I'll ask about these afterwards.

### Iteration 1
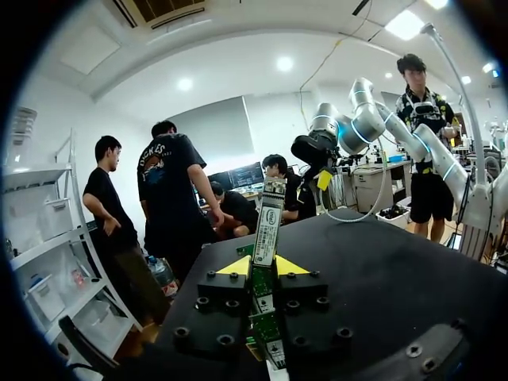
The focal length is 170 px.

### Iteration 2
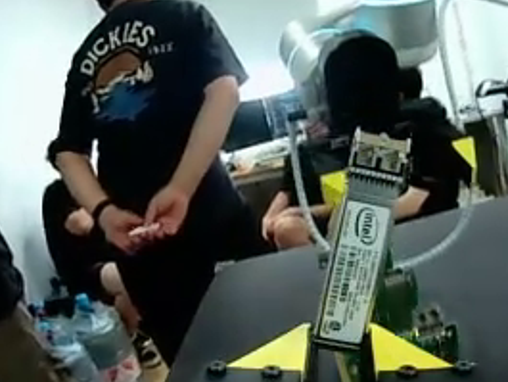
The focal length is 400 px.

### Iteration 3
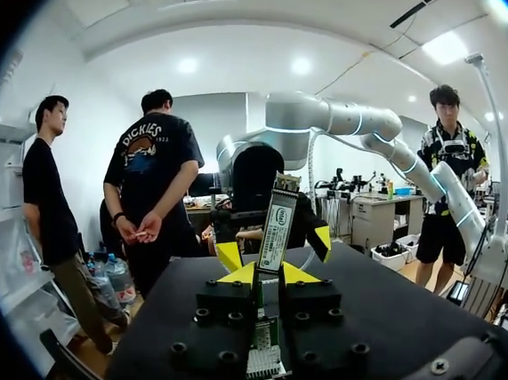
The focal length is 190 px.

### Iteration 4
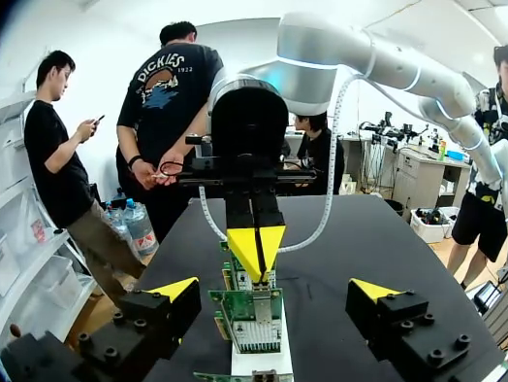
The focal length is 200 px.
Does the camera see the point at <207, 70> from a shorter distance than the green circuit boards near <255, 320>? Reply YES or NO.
NO
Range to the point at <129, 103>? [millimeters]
683 mm
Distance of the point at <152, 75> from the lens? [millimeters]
640 mm
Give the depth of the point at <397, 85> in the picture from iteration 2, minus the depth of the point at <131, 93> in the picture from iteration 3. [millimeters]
-2040 mm
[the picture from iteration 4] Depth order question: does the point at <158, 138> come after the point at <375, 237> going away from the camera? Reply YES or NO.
YES
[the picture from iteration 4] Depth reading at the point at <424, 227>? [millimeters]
1298 mm
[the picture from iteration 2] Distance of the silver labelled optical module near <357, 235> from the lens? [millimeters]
94 mm
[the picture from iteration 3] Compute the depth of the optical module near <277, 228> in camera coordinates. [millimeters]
95 mm
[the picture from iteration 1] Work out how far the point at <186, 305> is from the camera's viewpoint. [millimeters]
310 mm
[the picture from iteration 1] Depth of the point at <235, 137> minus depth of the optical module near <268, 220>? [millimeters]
2812 mm
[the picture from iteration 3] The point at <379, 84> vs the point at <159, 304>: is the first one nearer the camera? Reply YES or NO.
NO
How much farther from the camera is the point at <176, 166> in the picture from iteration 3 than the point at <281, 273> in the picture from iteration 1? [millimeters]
734 mm
